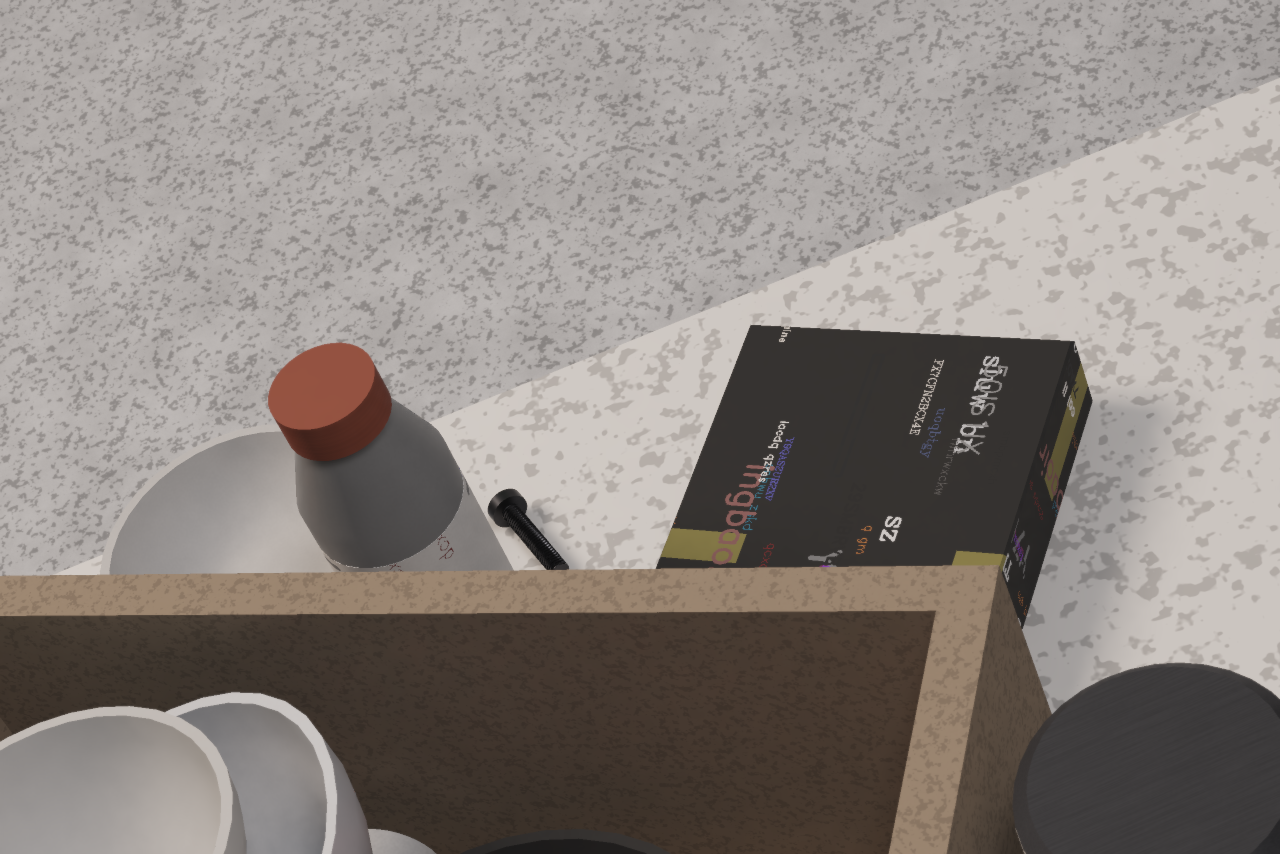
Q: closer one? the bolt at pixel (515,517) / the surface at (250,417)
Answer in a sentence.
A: Of the two, the bolt at pixel (515,517) and the surface at (250,417), the one nearest the camera is the bolt at pixel (515,517).
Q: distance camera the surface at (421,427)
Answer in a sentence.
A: The surface at (421,427) is at a depth of 88.3cm.
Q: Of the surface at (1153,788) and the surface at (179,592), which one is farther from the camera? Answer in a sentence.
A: As for the surface at (179,592) and the surface at (1153,788), the farther away is the surface at (179,592).
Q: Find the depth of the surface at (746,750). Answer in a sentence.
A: The range from the camera to the surface at (746,750) is 82.4cm.
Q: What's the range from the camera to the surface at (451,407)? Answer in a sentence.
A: From the look of it, the surface at (451,407) is 214.4cm from the camera.
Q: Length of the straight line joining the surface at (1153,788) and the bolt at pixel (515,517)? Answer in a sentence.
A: The vector from the surface at (1153,788) to the bolt at pixel (515,517) has a length of 30.8cm.
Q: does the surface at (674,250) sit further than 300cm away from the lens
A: Nope
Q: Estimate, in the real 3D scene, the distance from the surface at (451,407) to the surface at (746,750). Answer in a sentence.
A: The real-world distance between the surface at (451,407) and the surface at (746,750) is approximately 133.1cm.
